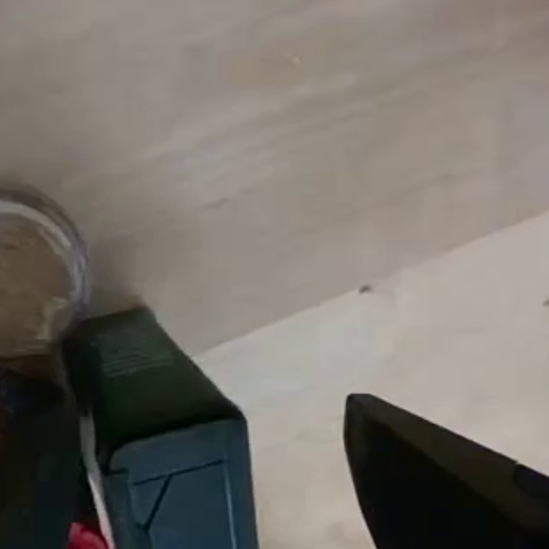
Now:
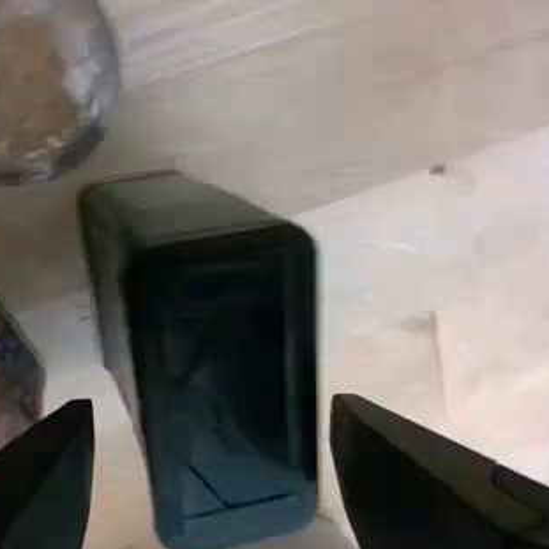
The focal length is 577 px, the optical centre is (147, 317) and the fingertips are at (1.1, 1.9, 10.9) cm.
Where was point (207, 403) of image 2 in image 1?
[167, 540]
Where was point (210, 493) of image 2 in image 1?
out of view
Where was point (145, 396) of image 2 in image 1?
[119, 540]
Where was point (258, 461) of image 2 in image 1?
out of view
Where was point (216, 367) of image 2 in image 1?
[172, 510]
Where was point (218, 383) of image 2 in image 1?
[175, 524]
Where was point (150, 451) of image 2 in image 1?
out of view
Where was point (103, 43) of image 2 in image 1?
[69, 232]
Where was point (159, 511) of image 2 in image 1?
out of view
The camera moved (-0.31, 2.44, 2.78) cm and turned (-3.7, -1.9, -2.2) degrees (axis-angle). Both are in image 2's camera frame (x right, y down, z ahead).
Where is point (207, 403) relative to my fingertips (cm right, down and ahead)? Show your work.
In image 1: (167, 540)
Lens distortion: small
Corrected for the turn = (167, 540) rotated by (3.7, 1.9, 2.2) degrees = (178, 499)
Parallax in y = 499 - 403 = 96 px
Pixels from centre = 499 - 317 = 182 px
Depth = (focal length × move down - pixels from centre × move ahead) / parallax = (577 × 2.44 - 182 × 2.78) / 96 = (1407.88 - 505.96) / 96 = 901.92 / 96 = 9.4 cm
Right of the camera = (x - centre x) × depth / focal length = (207 - 147) × 9.4 / 577 = 1.0 cm
Down from the camera = (y - centre y) × depth / focal length = (403 - 317) × 9.4 / 577 = 1.4 cm
Offset = (right, down, depth) - fingertips = (1.0, 1.4, 9.4) - (1.1, 1.9, 10.9) = (-0.1, -0.5, -1.5) cm
Between the fingers? yes
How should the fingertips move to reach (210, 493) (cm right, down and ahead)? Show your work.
In image 1: out of view, so can't triangulate
Depth ≈ 9.8 cm
Right of the camera = (x - centre x) × depth / focal length = (210 - 147) × 9.8 / 577 = 1.1 cm
Down from the camera = (y - centre y) × depth / focal length = (493 - 317) × 9.8 / 577 = 3.0 cm
Offset = (right, down, depth) - fingertips = (1.1, 3.0, 9.8) - (1.1, 1.9, 10.9) = (0.0, 1.1, -1.1) cm
Between the fingers? yes
